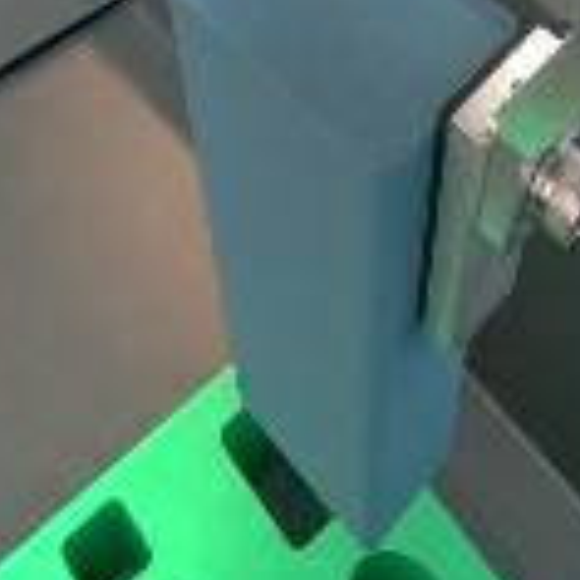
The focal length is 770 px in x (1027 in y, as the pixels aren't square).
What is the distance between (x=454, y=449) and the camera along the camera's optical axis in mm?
371

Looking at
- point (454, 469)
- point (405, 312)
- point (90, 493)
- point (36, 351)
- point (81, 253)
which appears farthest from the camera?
point (81, 253)

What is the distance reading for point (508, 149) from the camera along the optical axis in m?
0.105

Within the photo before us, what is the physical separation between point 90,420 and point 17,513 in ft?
0.153

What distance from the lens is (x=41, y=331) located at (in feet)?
1.307

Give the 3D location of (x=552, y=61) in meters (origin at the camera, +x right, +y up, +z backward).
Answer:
(0.036, 0.023, -0.105)

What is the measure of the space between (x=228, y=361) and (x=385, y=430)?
0.240 metres

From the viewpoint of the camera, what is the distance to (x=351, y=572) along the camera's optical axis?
11.39 inches

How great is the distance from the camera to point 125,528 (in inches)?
12.46

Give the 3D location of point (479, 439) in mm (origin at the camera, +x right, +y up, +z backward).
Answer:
(94, -56, -373)

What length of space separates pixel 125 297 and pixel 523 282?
0.667 feet

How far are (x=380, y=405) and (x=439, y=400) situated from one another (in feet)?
0.086

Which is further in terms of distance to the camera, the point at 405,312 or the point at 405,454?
the point at 405,454

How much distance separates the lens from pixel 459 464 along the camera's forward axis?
367 mm

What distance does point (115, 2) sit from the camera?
0.519 m

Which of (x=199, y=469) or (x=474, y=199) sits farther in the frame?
(x=199, y=469)

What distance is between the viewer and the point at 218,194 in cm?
15.1

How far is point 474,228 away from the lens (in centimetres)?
11.7

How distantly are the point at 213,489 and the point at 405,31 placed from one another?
211mm

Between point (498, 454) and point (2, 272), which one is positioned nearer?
point (498, 454)

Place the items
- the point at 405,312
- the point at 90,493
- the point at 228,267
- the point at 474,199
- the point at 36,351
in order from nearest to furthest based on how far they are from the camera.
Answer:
the point at 474,199 → the point at 405,312 → the point at 228,267 → the point at 90,493 → the point at 36,351

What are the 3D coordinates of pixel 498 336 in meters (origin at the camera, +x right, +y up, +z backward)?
(0.103, -0.017, -0.373)

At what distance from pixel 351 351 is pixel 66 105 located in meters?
0.377
